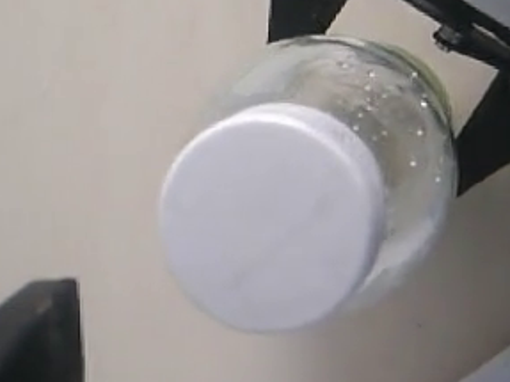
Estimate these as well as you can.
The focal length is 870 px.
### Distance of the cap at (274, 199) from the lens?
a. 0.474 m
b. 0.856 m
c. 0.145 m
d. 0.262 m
c

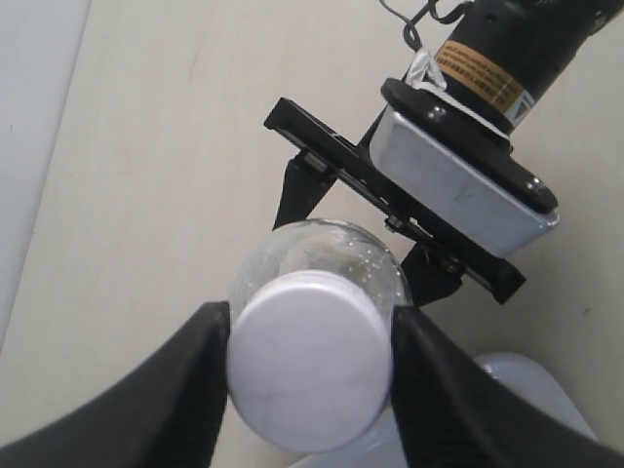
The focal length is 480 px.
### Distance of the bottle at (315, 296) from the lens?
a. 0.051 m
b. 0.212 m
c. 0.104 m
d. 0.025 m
c

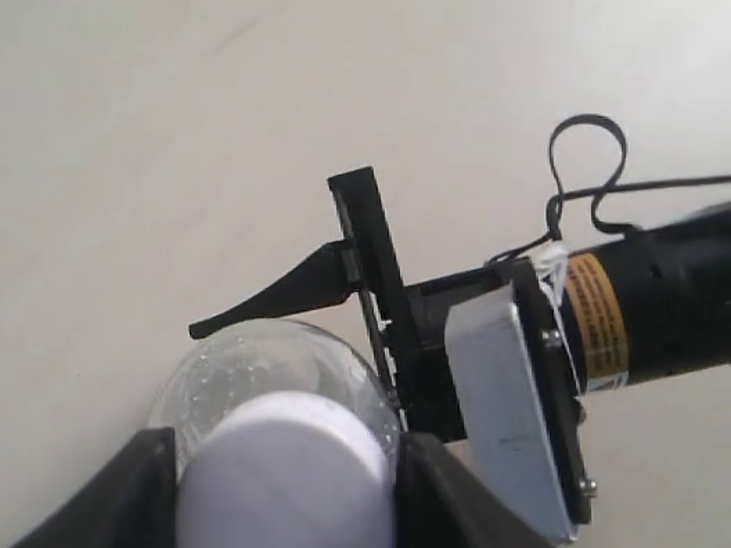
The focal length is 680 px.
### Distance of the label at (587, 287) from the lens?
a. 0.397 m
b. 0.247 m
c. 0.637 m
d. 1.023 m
b

